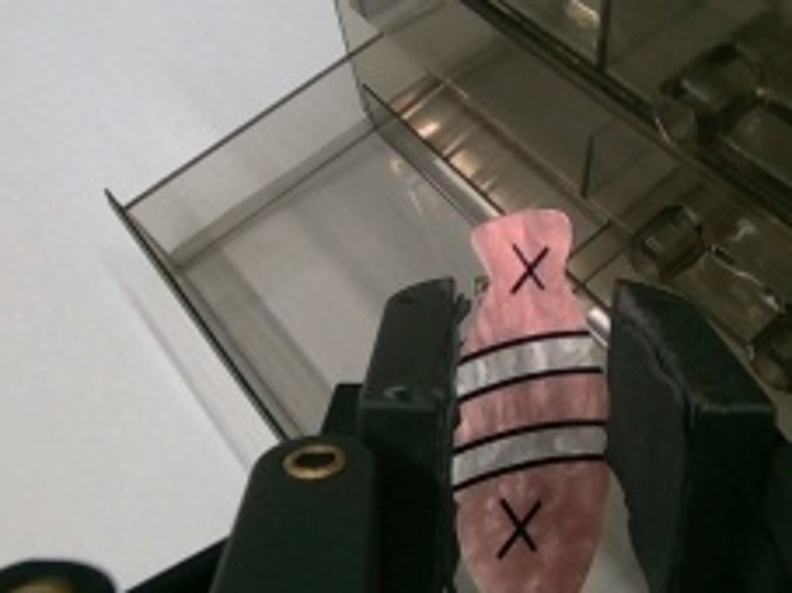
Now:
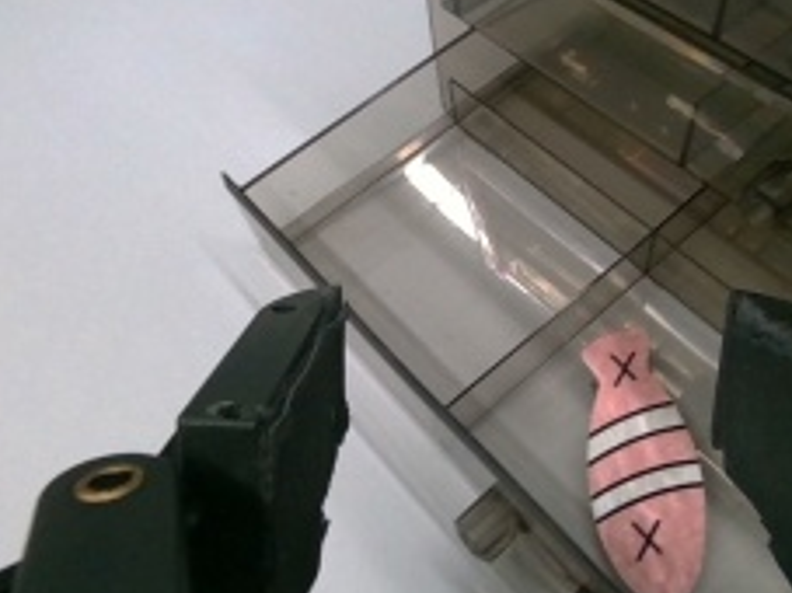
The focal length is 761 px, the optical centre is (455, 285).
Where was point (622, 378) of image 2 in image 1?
moved
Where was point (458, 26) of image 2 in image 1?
[367, 29]
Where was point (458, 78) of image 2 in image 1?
[371, 85]
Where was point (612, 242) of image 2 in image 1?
hidden
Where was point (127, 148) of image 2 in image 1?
[35, 146]
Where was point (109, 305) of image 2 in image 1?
[3, 320]
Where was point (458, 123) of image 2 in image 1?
[377, 130]
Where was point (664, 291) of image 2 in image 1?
hidden
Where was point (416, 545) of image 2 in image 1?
out of view
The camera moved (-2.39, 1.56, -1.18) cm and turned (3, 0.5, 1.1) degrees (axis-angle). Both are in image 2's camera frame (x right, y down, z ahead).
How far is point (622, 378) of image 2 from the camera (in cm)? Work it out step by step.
Same point in image 1: it moved, so can't triangulate
Depth by eye ≈ 16.5 cm
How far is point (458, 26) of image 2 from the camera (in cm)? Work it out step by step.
Same point in image 1: (367, 29)
Lens distortion: small
Without the rotation = (367, 29) rotated by (-3, -0.5, -1.1) degrees = (357, 74)
Shift in x = 357 − 458 = -101 px
Pixels from centre = 357 − 455 = -98 px
Depth = (focal length × move right − pixels from centre × move ahead) ÷ shift = (761 × (-2.39) − (-98) × (-1.18)) ÷ (-101) = (-1818.79 − 115.64) ÷ (-101) = -1934.43 ÷ (-101) = 19.2 cm
